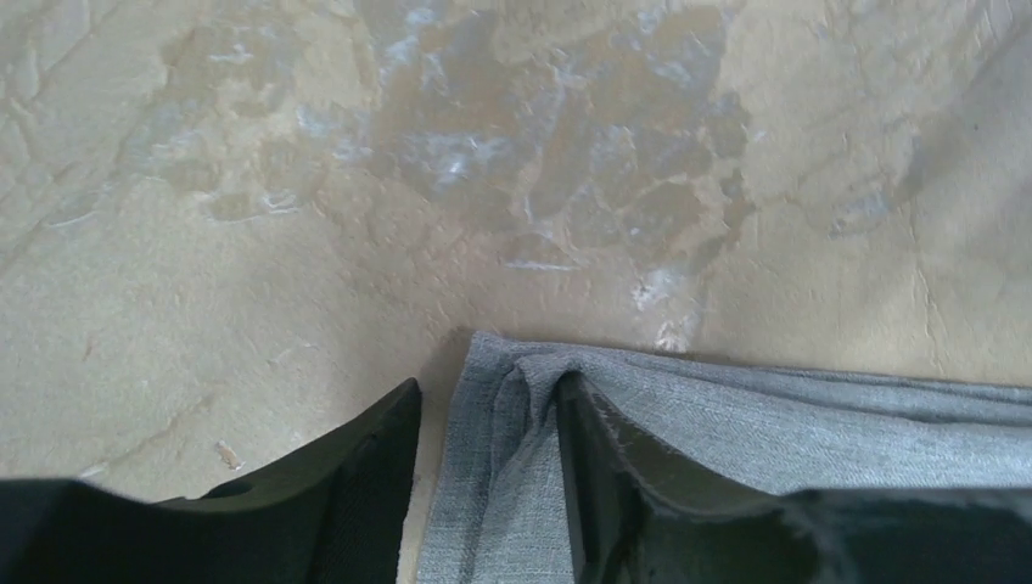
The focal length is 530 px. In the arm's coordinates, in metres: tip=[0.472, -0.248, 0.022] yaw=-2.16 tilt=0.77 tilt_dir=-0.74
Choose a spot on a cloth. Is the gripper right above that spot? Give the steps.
Cloth: at (790, 428)
Going straight down, the gripper lands at: (494, 379)
Offset right in the image: about 0.097 m
Offset up in the image: about -0.018 m
Image right, in the arm's axes = (cos(yaw), sin(yaw)) = (cos(-2.16), sin(-2.16)) = (-0.556, -0.831)
Image up, in the arm's axes = (-sin(yaw), cos(yaw)) = (0.831, -0.556)
Move = offset right * image right + offset up * image up = 0.097 * (-0.556, -0.831) + (-0.018) * (0.831, -0.556) = (-0.069, -0.071) m
New position = tip + move = (0.472, -0.248) + (-0.069, -0.071) = (0.403, -0.319) m
Length of the move = sqrt((-0.069)^2 + (-0.071)^2) = 0.099 m
Lined up (within 0.02 m)? 0.099 >= 0.02, so no
